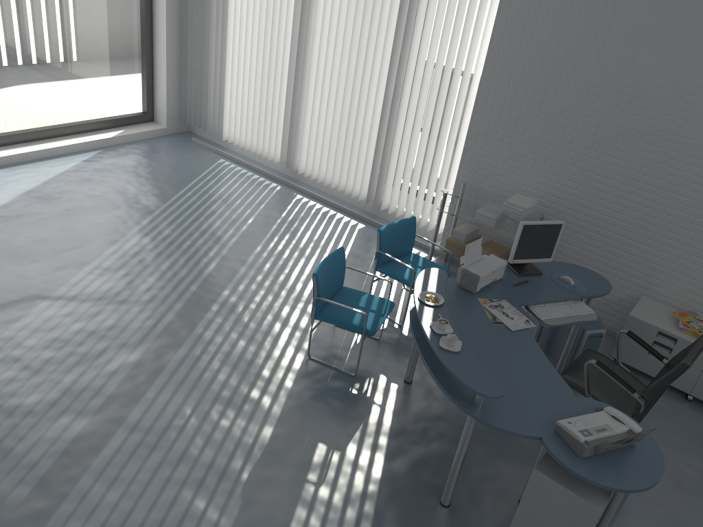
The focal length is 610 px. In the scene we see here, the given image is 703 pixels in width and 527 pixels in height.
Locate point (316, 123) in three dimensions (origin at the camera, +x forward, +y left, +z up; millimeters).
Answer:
(6861, 398, 1575)

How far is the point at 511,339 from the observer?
3.71 metres

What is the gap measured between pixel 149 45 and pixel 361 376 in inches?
216

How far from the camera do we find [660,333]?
183 inches

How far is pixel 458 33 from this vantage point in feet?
18.1

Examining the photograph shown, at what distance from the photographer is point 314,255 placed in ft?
19.1

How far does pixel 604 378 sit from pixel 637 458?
1.13 meters

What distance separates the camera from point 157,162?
7260mm

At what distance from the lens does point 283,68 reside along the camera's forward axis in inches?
268

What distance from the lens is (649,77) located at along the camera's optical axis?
458cm

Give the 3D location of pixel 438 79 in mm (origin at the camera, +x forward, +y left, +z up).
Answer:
(5787, -825, 1752)

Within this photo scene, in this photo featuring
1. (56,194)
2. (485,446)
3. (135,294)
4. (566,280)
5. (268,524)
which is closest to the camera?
(268,524)

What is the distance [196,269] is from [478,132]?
2.81 metres

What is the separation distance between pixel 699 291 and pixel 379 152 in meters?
3.27

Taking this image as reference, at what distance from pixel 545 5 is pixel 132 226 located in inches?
163

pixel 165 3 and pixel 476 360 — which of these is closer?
pixel 476 360

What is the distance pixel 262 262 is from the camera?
558 centimetres

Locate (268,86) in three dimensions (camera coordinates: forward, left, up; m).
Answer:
(7.03, 0.95, 2.04)

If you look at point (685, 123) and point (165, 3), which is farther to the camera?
point (165, 3)

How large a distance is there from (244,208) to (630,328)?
391 centimetres

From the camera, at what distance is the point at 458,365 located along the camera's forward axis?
125 inches

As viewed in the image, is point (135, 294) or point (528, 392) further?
point (135, 294)

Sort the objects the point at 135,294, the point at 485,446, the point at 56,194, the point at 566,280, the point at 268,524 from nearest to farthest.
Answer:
the point at 268,524 → the point at 485,446 → the point at 566,280 → the point at 135,294 → the point at 56,194
